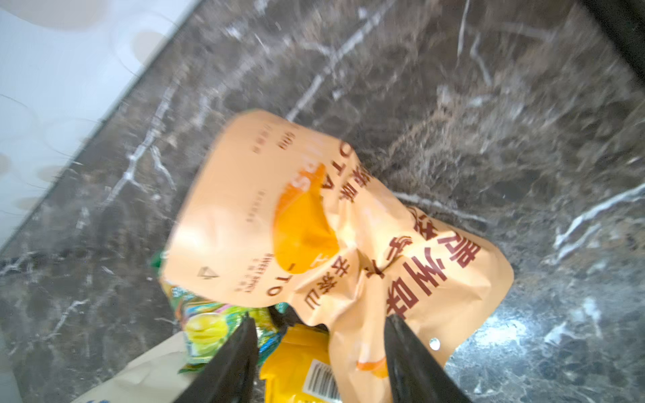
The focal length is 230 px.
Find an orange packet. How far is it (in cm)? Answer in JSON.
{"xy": [294, 230], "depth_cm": 16.4}
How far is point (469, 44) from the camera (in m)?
0.185
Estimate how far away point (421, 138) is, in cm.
20.1
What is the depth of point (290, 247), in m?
0.167
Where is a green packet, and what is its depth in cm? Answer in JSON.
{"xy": [209, 319], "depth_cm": 24.1}
